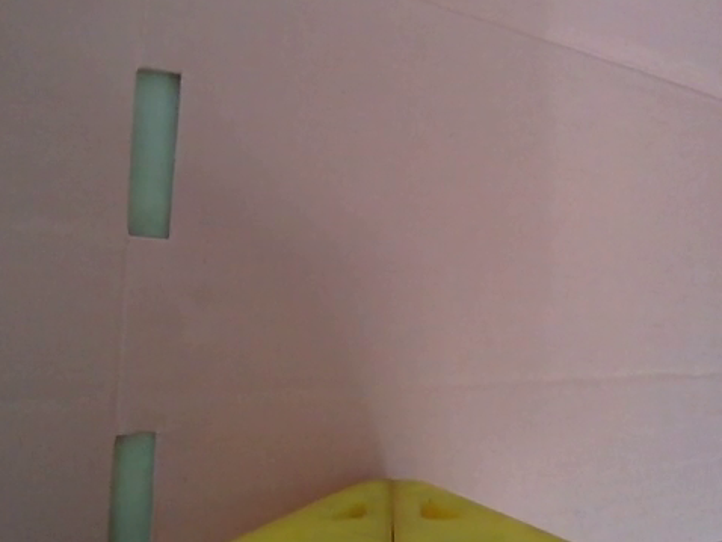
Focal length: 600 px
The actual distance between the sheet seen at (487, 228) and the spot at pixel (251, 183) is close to 1.5 in.
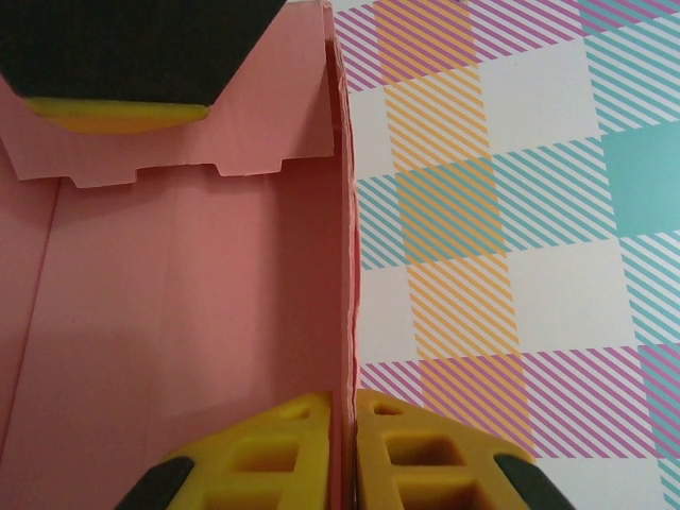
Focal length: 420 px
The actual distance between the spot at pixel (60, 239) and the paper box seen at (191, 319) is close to 1.9 in.
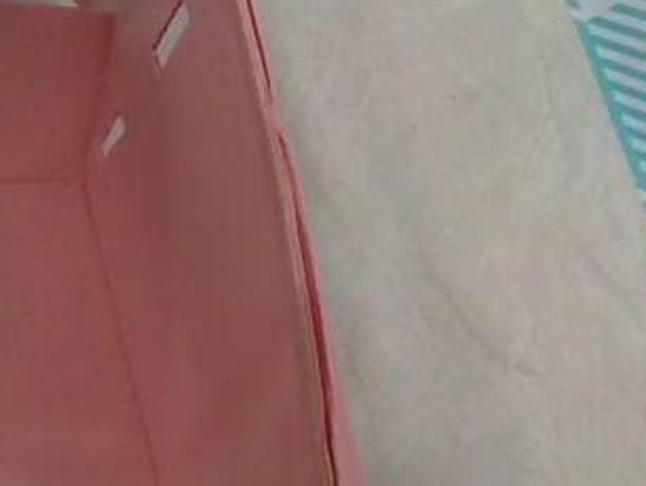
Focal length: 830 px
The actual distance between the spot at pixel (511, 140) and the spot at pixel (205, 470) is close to 8.1 in.
